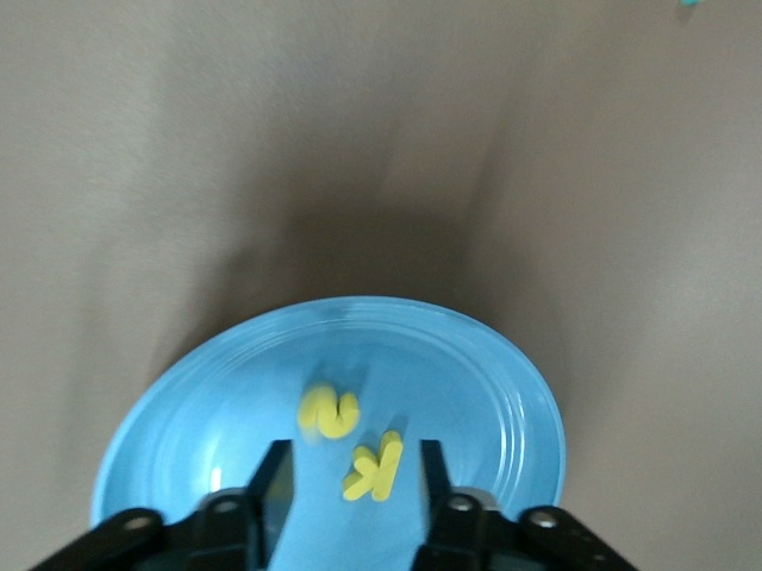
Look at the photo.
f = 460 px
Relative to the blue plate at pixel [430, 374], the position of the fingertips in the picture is lower.
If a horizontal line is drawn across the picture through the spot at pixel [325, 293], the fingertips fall below it.
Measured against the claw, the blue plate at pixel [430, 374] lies right.
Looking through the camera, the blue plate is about 20 centimetres away.
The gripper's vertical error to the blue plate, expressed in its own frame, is 2 centimetres up.
